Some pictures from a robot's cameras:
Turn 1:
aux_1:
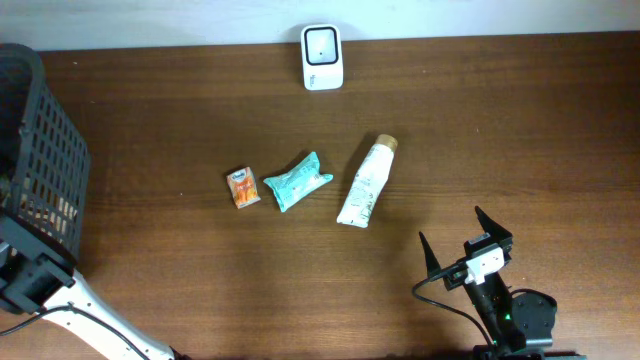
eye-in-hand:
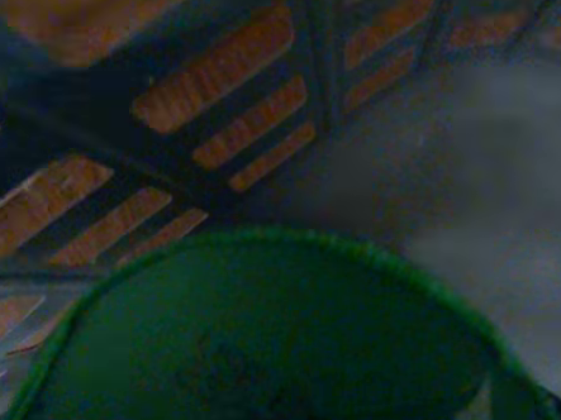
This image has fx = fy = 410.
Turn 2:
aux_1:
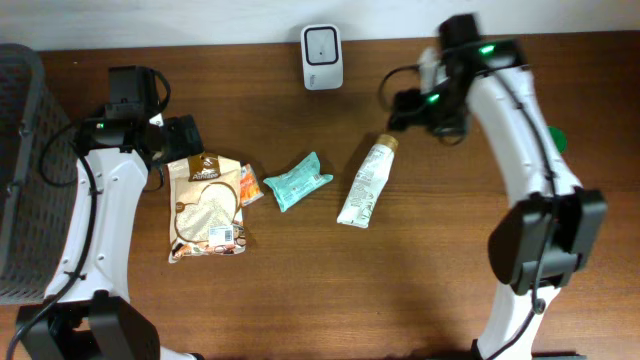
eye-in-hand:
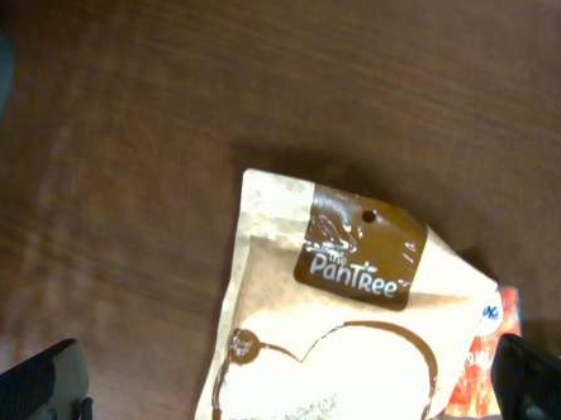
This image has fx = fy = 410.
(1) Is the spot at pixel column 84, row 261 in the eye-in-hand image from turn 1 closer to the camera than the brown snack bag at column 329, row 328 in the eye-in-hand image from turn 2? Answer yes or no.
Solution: yes
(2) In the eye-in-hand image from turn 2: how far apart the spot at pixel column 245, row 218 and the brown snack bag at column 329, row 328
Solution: approximately 9cm
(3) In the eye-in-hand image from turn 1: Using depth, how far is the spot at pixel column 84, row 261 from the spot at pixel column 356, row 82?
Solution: approximately 7cm
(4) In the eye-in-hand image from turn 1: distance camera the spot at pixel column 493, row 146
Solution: approximately 12cm
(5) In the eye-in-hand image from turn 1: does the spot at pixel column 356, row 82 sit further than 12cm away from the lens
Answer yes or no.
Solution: no
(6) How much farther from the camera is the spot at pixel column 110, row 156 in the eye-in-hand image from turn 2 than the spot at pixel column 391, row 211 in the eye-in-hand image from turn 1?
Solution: 16cm
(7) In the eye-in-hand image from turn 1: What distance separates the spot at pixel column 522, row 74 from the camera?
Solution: approximately 11cm
